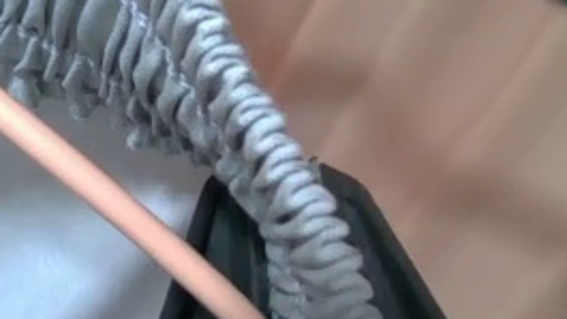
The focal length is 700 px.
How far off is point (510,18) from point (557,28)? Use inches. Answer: roughly 1.3 inches
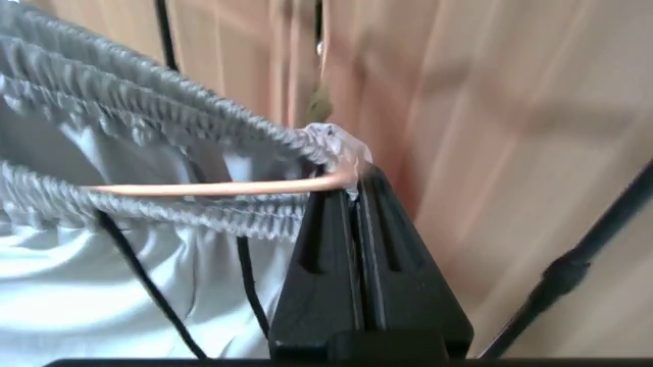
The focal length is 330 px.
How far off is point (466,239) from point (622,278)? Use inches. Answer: roughly 10.2 inches
